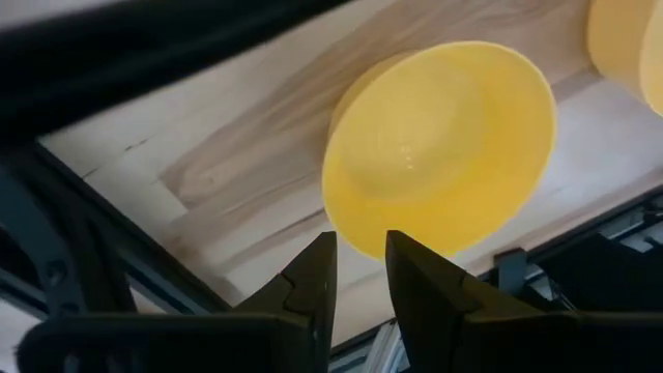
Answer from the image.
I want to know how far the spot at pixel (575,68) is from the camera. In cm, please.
About 20.1 cm
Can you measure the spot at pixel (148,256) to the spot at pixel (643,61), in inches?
About 10.8 in
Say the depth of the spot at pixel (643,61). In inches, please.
About 6.1 in
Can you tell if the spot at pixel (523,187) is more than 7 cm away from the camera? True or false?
True
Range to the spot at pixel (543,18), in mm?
About 180 mm
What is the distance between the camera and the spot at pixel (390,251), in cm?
About 10.0 cm
